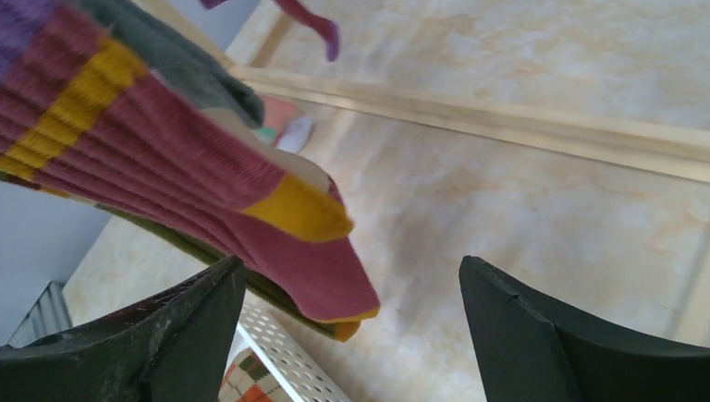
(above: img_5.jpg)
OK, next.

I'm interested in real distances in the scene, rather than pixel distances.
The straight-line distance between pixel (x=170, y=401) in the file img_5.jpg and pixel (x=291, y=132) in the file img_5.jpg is 42.7 cm.
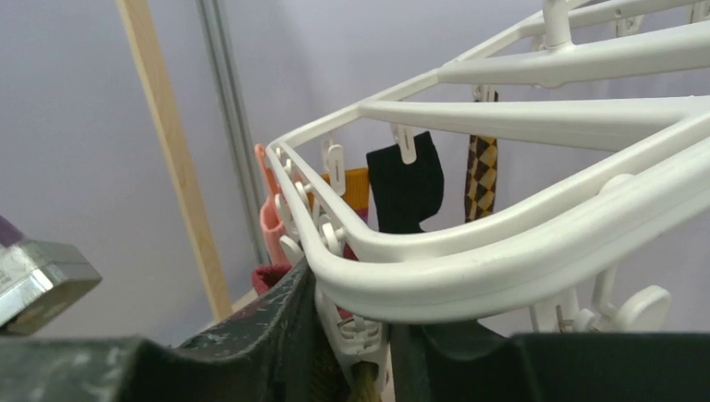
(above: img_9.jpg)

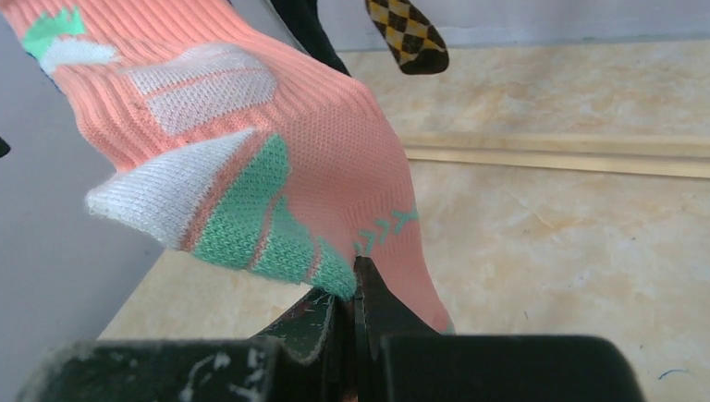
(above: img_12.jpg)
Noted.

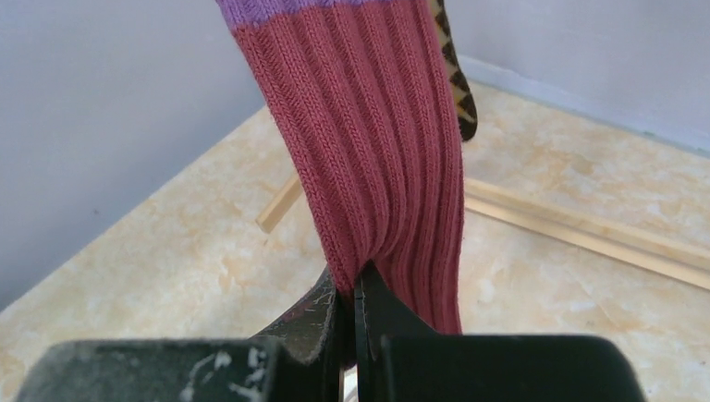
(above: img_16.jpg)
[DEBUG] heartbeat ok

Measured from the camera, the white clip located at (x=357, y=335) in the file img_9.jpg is 14.8 cm away.
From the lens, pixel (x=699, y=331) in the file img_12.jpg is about 27.3 cm away.
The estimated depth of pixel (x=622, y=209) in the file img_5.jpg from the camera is 27.6 cm.
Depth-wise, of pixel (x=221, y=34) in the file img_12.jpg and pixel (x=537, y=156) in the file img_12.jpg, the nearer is pixel (x=221, y=34) in the file img_12.jpg.
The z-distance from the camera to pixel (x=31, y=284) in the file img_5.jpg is 71.8 cm.
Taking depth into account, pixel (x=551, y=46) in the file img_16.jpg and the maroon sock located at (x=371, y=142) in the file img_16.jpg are 53.7 cm apart.
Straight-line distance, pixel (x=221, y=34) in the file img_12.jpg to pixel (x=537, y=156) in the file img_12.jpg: 35.4 cm.
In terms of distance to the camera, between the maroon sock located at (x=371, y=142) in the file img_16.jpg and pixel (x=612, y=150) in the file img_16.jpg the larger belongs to pixel (x=612, y=150) in the file img_16.jpg.
